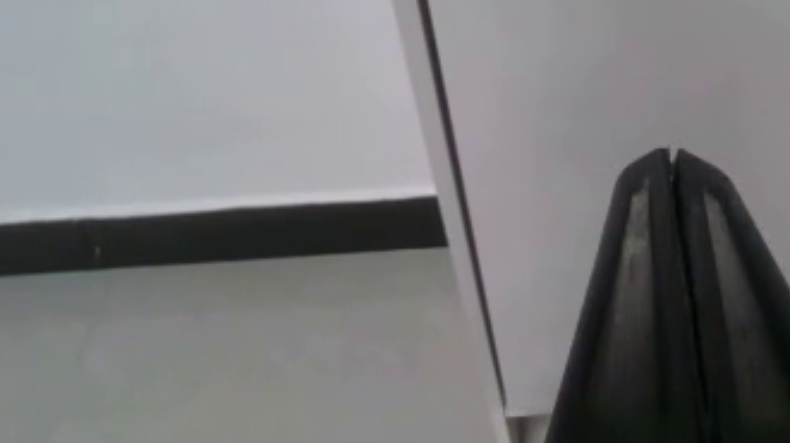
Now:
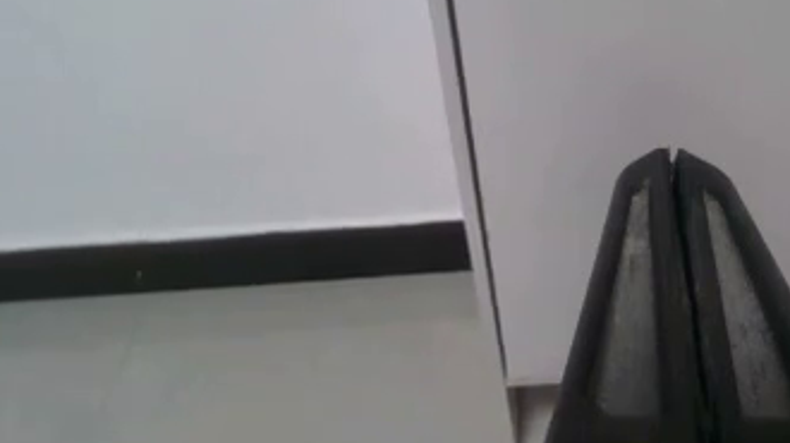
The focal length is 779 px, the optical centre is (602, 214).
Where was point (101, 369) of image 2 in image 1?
[57, 357]
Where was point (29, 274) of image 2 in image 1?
out of view
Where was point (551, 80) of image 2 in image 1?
[543, 107]
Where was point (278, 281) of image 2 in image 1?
[250, 258]
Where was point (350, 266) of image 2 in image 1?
[329, 244]
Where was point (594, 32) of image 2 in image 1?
[601, 49]
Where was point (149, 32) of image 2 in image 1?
out of view
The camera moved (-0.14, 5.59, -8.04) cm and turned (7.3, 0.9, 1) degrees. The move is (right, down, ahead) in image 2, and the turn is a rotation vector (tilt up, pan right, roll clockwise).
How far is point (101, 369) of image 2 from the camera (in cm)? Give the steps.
Match in image 1: (57, 357)
Lens distortion: small
Without the rotation = (57, 357) rotated by (-7.3, -0.9, -1) degrees = (23, 475)
Shift in y = 475 - 369 = 106 px
Pixels from centre = 475 - 214 = 261 px
Depth = (focal length × move down - pixels from centre × move ahead) / shift = (779 × 5.59 - 261 × (-8.04)) / 106 = (4354.61 - (-2098.44)) / 106 = 6453.05 / 106 = 60.9 cm
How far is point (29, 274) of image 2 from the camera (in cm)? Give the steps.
Match in image 1: out of view, so can't triangulate
Estimated depth ≈ 63.0 cm
